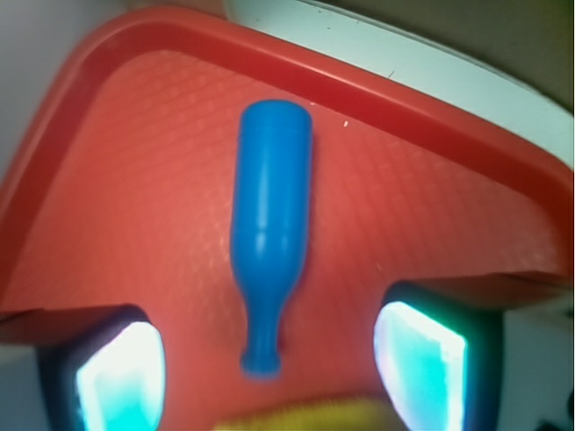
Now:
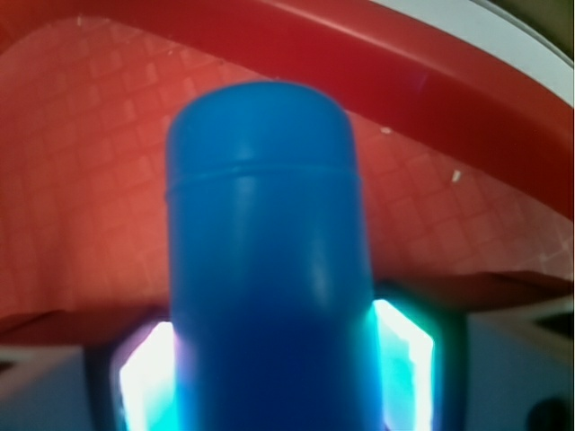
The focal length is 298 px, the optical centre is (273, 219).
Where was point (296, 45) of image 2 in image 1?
[269, 67]
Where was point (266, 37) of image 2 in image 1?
[255, 63]
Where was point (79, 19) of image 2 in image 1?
[164, 51]
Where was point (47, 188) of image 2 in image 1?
[153, 135]
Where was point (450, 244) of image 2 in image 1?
[341, 157]
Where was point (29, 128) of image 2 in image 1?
[142, 107]
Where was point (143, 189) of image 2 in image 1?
[200, 135]
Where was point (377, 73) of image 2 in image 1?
[304, 78]
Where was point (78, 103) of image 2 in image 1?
[167, 95]
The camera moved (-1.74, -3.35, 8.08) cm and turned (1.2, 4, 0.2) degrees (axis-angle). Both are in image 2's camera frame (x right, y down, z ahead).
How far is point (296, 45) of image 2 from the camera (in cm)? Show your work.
Match in image 1: (269, 67)
Lens distortion: small
Corrected for the turn = (269, 67) rotated by (-1.2, -4, -0.2) degrees = (248, 74)
Parallax in x = 248 − 296 = -48 px
Pixels from centre = 248 − 273 = -25 px
Depth = (focal length × move right − pixels from centre × move ahead) / parallax = (298 × (-1.74) − (-25) × 8.08) / (-48) = (-518.52 − (-202)) / (-48) = -316.52 / (-48) = 6.6 cm
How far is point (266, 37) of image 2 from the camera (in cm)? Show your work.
Match in image 1: (255, 63)
Lens distortion: too large to triangulate
Depth ≈ 6.5 cm
